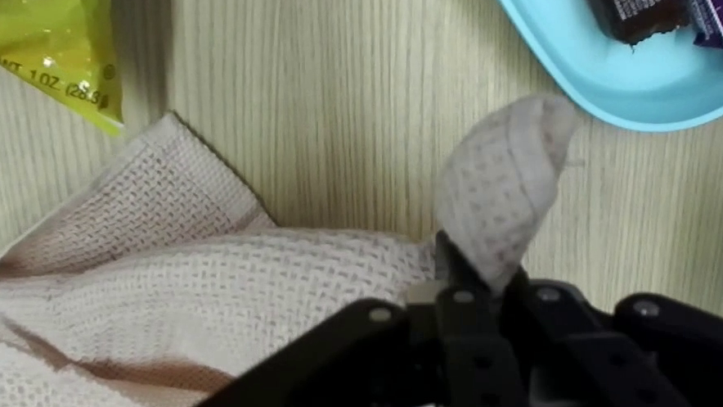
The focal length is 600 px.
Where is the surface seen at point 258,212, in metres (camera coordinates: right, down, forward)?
(-0.053, 0.005, 0.307)

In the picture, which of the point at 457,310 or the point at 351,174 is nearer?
the point at 457,310

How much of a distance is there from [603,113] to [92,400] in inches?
11.10

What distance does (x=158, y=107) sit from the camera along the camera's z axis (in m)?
0.292

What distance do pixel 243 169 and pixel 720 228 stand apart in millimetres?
255

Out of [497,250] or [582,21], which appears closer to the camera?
[497,250]

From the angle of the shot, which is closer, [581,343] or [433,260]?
[581,343]

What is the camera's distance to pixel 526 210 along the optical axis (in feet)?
0.490

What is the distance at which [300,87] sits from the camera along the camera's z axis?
11.54 inches

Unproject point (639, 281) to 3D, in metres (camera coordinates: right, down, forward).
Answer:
(0.152, 0.043, 0.327)

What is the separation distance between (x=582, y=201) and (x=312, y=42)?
0.161 metres

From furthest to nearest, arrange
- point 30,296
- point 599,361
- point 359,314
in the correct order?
point 30,296
point 359,314
point 599,361

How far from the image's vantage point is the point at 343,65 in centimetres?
29.1

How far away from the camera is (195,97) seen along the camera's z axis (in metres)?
0.292

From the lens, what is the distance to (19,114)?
28.9 cm

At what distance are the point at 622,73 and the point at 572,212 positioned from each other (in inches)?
2.90

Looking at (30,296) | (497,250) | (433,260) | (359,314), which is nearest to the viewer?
(359,314)

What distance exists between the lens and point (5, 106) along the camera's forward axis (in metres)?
0.288

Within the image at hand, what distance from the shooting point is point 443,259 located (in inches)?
6.08

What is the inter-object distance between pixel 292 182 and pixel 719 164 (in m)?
0.221

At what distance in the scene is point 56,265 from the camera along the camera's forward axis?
30.5cm

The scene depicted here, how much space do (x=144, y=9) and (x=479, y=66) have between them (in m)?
0.161

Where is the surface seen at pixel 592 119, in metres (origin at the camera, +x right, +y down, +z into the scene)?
(0.117, -0.042, 0.305)
